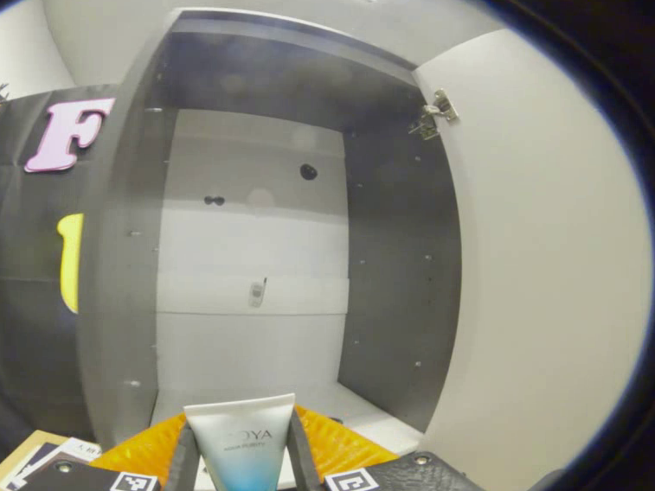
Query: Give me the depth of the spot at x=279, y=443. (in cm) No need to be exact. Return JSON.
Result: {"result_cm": 11}
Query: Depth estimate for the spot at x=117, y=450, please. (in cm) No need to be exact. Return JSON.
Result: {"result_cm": 5}
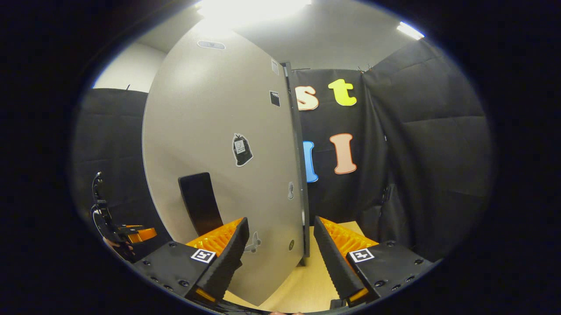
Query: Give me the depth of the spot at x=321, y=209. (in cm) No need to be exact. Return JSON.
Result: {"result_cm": 91}
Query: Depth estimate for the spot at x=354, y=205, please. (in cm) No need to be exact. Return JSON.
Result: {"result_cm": 89}
